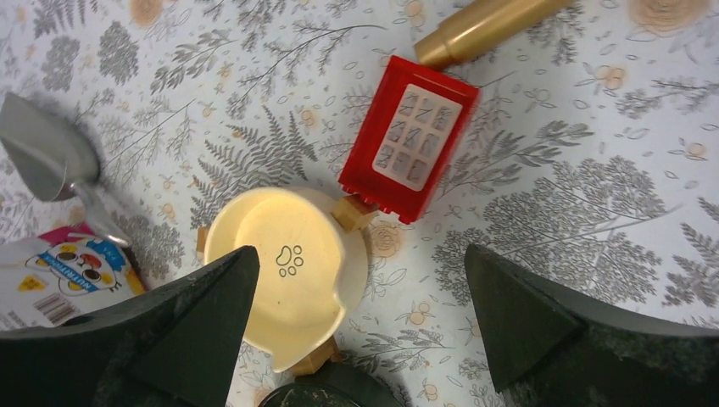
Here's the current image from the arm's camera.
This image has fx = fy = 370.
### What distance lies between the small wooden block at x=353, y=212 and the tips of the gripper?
Approx. 106 millimetres.

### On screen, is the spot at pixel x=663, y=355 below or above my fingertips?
Below.

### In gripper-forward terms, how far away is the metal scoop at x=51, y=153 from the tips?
Approx. 211 millimetres.

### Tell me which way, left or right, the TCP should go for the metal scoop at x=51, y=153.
Left.

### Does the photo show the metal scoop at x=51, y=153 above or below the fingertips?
Above.

